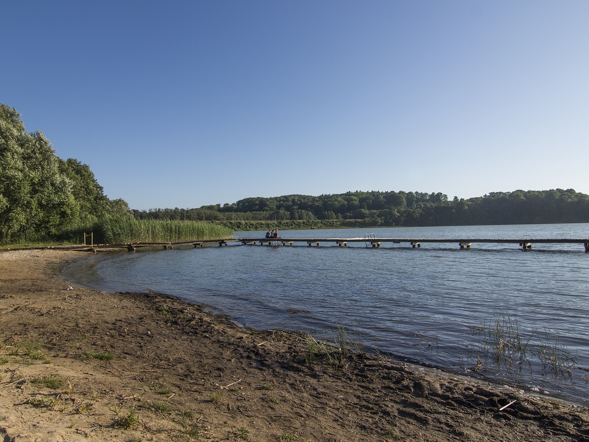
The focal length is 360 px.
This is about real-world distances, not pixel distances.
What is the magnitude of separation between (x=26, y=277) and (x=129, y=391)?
14785mm

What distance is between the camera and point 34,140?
3179cm

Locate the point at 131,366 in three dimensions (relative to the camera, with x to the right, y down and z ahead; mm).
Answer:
(-2640, 2361, 5715)

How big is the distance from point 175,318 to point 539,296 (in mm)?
12744

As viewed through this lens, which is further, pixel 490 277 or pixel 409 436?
pixel 490 277

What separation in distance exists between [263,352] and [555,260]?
26786 millimetres

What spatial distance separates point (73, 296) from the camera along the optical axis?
37.0 ft

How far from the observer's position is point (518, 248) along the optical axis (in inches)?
1425

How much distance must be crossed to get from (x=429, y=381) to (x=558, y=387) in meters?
2.04

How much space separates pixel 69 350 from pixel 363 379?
16.9 ft

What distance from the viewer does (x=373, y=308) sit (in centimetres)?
1121

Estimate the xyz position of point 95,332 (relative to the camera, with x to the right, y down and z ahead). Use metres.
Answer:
(-4.31, 2.41, 7.59)

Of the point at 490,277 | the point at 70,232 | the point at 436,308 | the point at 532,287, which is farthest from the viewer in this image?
the point at 70,232

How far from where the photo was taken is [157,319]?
362 inches

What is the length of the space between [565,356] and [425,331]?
2654mm

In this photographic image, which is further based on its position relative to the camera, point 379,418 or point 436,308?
point 436,308

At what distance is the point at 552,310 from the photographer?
436 inches

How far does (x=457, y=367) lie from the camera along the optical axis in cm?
656

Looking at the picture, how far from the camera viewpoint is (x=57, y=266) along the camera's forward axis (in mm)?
21407

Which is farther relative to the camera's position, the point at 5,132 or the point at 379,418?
the point at 5,132

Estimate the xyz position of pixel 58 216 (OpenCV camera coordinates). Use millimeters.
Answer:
(-22685, -434, 33664)

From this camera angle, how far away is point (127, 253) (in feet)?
111

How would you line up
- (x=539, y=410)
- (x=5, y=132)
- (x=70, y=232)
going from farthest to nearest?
(x=70, y=232) > (x=5, y=132) > (x=539, y=410)
